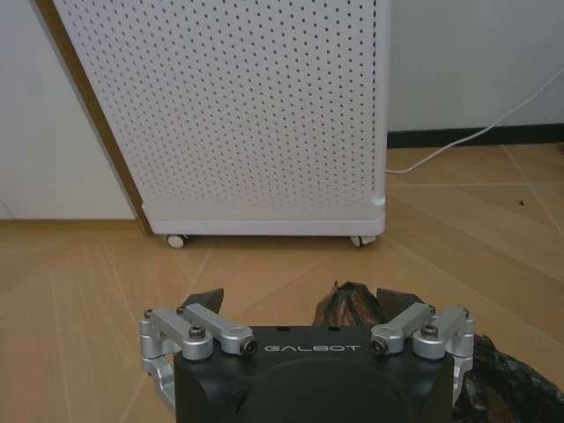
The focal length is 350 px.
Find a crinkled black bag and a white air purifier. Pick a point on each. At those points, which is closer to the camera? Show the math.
Crinkled black bag: pixel (504, 391), depth ≈ 26.7 cm
White air purifier: pixel (245, 106), depth ≈ 62.3 cm
Comparison: 26.7 < 62.3
Closer to the camera: crinkled black bag
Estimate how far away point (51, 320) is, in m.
0.76
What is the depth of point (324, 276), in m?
0.75
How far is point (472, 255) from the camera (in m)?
0.74
